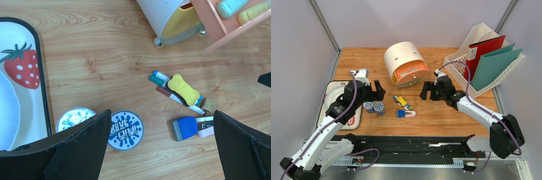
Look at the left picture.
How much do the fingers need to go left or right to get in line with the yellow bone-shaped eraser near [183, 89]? 4.0 cm to the right or so.
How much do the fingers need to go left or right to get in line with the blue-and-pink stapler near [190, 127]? 5.5 cm to the right or so.
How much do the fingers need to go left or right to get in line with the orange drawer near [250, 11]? 11.3 cm to the right or so.
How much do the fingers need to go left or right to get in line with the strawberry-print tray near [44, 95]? 20.5 cm to the left or so.
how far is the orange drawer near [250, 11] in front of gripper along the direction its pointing 15.0 cm in the pointing direction.
